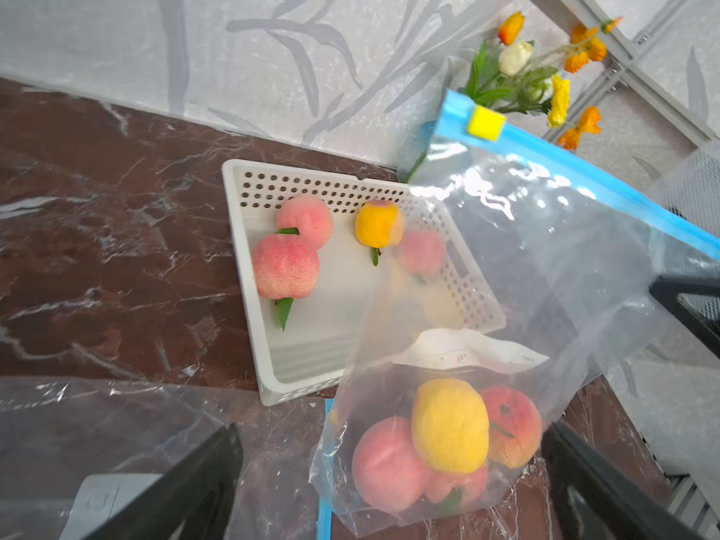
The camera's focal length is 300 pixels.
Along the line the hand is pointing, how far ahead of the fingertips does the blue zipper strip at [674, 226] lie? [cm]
Still 13.0 centimeters.

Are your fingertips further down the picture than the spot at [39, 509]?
No.

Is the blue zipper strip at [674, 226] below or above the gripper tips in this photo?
In the photo, the blue zipper strip at [674, 226] is above the gripper tips.

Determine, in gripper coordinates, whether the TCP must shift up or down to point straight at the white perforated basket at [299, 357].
Move down.

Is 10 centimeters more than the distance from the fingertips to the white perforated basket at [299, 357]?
no

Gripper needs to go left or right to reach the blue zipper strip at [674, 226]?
Right!

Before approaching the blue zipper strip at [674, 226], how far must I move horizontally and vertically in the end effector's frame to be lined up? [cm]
Shift 18.9 centimeters to the right and 2.1 centimeters up.

